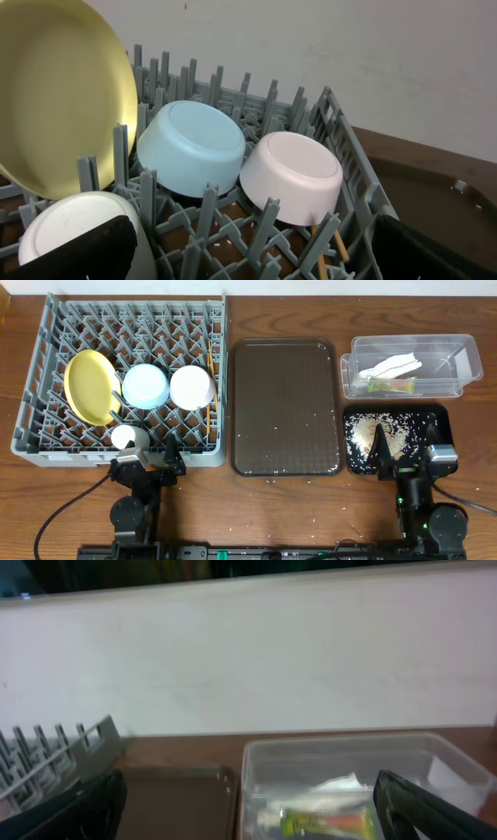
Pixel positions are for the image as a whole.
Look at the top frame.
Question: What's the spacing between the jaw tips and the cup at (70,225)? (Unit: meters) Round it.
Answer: 0.11 m

